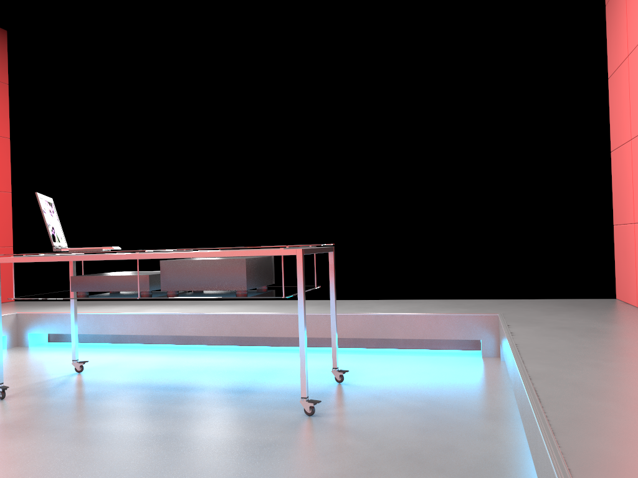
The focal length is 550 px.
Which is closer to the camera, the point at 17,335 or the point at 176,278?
the point at 176,278

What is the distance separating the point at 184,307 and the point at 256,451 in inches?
94.7

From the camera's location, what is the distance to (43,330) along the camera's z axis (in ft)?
13.2

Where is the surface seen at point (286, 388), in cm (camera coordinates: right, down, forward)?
(-15, 72, 266)

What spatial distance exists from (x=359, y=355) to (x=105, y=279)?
156cm

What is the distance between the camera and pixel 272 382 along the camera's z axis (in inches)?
110

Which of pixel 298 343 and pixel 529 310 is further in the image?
pixel 298 343

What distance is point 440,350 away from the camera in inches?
136

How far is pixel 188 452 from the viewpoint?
1.87 meters

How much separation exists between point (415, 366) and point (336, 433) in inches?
44.6

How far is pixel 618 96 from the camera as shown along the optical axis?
3516mm

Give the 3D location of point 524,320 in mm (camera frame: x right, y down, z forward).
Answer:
(1091, 432, 2936)

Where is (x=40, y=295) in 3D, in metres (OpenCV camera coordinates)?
(-1.39, 0.28, 2.75)

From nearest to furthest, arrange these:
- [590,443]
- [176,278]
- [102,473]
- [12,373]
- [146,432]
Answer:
[590,443], [102,473], [146,432], [176,278], [12,373]

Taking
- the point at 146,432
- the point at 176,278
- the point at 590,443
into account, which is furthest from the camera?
the point at 176,278

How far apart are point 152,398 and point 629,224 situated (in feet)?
9.59

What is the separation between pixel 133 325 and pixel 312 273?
53.9 inches

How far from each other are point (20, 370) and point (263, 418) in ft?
6.11

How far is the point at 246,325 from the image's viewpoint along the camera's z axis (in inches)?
142

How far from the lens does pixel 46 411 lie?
7.88 feet

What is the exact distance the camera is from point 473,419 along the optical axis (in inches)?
83.5

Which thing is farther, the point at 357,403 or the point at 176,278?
the point at 176,278

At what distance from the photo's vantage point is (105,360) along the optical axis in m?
3.47
